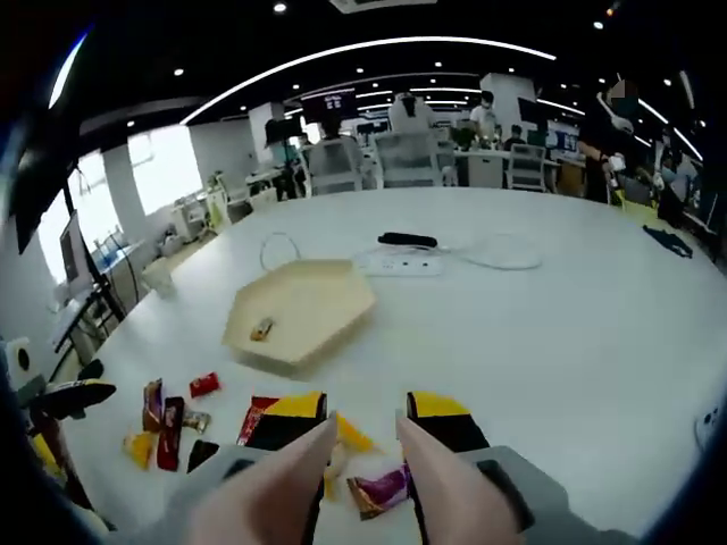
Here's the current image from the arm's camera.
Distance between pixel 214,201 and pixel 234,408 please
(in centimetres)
The distance is about 392.3 cm.
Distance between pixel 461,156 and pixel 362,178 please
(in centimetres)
The distance is about 121.9 cm.
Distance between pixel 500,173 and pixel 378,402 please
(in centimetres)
The distance is about 267.1 cm.
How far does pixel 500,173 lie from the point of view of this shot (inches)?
I'd say 82.2 in.
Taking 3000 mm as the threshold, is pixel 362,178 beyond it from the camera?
no
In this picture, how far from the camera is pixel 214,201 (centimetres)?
Pixel 214,201 sits about 308.0 cm away.
